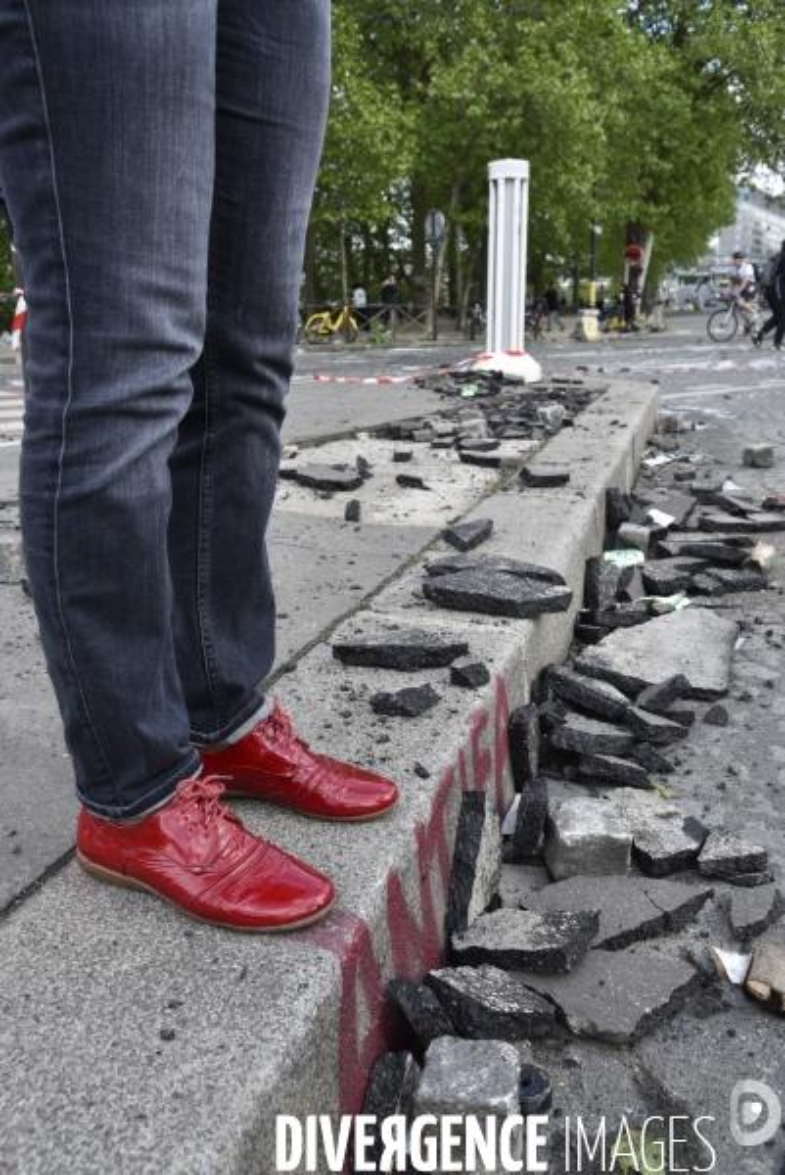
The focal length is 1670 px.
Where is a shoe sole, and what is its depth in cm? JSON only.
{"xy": [183, 911], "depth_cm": 160.9}
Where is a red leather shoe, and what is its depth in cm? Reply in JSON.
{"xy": [204, 864], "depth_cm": 161.0}
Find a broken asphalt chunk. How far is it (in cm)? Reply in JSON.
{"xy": [625, 905], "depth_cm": 175.1}
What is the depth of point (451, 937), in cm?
172.3
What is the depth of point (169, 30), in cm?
154.5
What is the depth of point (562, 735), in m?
1.934
